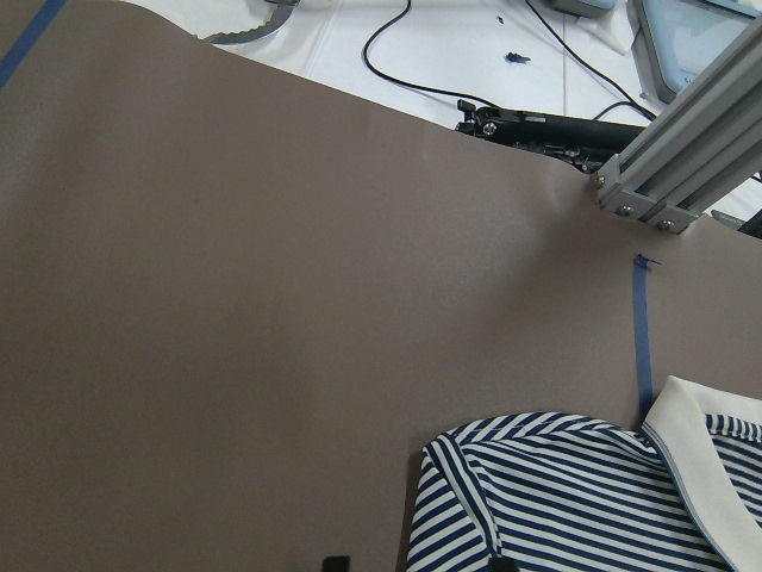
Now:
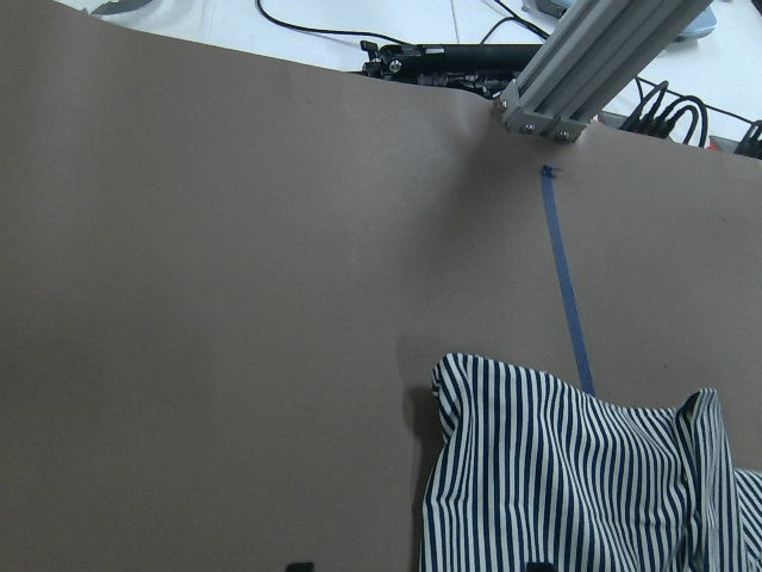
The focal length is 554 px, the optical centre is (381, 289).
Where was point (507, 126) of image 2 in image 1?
[602, 205]
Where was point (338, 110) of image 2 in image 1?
[415, 158]
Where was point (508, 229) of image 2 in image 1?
[585, 317]
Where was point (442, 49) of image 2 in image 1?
[543, 118]
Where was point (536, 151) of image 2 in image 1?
[631, 237]
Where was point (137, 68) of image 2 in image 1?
[218, 86]
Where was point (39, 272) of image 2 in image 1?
[60, 267]
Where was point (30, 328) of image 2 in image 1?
[32, 323]
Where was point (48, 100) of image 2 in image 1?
[121, 102]
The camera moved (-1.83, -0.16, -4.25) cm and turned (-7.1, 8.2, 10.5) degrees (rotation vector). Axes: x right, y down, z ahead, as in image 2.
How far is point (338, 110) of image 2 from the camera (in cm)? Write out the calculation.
Same point in image 1: (415, 158)
Lens distortion: small
Without the rotation = (415, 158) rotated by (7.1, -8.2, -10.5) degrees = (304, 86)
Shift in x = 304 - 338 = -34 px
Pixels from centre = 304 - 381 = -77 px
Depth = (focal length × move right - pixels from centre × move ahead) / shift = (554 × (-1.83) - (-77) × (-4.25)) / (-34) = (-1013.82 - 327.25) / (-34) = -1341.07 / (-34) = 39.4 cm
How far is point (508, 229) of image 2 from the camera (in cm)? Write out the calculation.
Same point in image 1: (585, 317)
Lens distortion: small
Without the rotation = (585, 317) rotated by (7.1, -8.2, -10.5) degrees = (495, 219)
Shift in x = 495 - 508 = -13 px
Pixels from centre = 495 - 381 = 114 px
Depth = (focal length × move right - pixels from centre × move ahead) / shift = (554 × (-1.83) - 114 × (-4.25)) / (-13) = (-1013.82 - (-484.5)) / (-13) = -529.32 / (-13) = 40.7 cm
